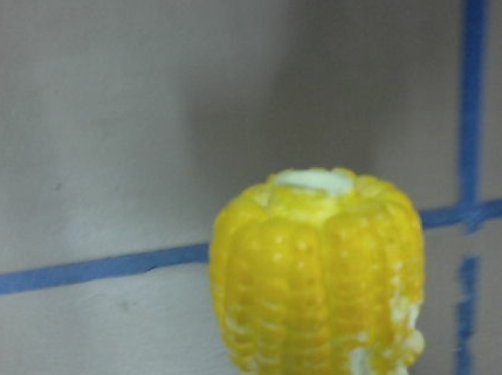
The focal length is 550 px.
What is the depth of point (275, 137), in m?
0.24
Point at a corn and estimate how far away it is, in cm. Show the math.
Location: (317, 248)
Endpoints: (219, 321), (414, 321)
Apparent size = 414 − 219 = 195 px
True size ≈ 5.5 cm
Depth = focal length × true size / apparent size = 550 × 5.5 / 195 = 15.5 cm
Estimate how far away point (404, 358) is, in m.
0.15
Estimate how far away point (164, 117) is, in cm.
23.9
